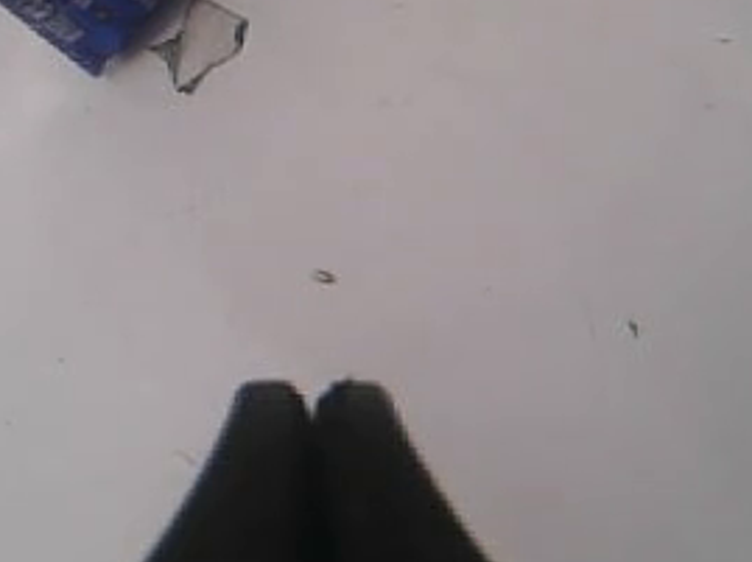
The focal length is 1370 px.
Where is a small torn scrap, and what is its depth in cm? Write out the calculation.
Position in the image: (213, 37)
Edges: (171, 78), (230, 10)
Apparent span = √((230 − 171)² + (78 − 10)²) = 90 px
Real span ≈ 1.9 cm
Depth = focal length × real span ÷ apparent span = 1370 × 1.9 ÷ 90 = 28.9 cm
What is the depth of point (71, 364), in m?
0.26
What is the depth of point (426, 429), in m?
0.22
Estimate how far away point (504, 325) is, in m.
0.22
